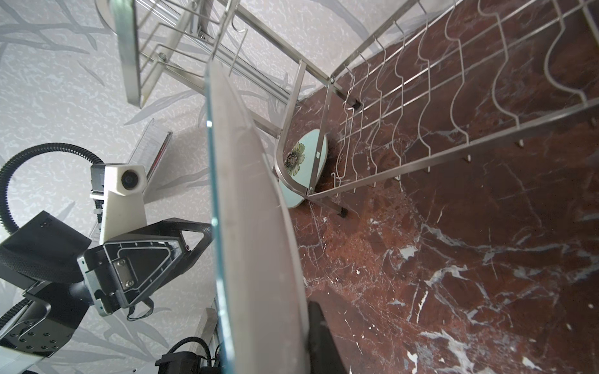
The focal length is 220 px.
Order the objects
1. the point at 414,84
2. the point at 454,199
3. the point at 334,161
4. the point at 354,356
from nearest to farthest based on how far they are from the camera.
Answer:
the point at 454,199 → the point at 354,356 → the point at 414,84 → the point at 334,161

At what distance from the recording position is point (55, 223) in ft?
0.782

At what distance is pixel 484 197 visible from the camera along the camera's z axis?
0.228m

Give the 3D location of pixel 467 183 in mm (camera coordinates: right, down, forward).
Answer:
(183, -3, 245)

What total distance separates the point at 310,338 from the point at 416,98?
1.218ft

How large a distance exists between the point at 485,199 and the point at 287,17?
0.556m

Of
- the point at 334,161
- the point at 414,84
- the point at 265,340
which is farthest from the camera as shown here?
the point at 334,161

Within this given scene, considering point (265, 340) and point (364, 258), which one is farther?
point (364, 258)

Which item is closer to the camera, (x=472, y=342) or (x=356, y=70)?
(x=472, y=342)

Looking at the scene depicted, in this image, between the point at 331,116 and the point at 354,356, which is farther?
the point at 331,116

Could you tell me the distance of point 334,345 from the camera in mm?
69

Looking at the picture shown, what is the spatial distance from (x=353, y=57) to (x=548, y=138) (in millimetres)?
290

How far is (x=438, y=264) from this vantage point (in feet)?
0.781

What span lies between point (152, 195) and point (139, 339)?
0.423 m

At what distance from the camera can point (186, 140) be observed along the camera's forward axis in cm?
70.4

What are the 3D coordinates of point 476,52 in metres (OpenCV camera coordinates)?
(0.231, -0.165, 0.294)

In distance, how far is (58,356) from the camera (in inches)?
22.28

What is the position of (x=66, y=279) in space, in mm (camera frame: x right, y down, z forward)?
(-266, 98, 237)

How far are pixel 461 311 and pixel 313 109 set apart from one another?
578 mm

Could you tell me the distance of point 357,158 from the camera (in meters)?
0.411

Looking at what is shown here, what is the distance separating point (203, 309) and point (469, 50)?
0.920 metres

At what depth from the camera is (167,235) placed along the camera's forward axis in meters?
0.260

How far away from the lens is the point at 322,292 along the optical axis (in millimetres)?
359
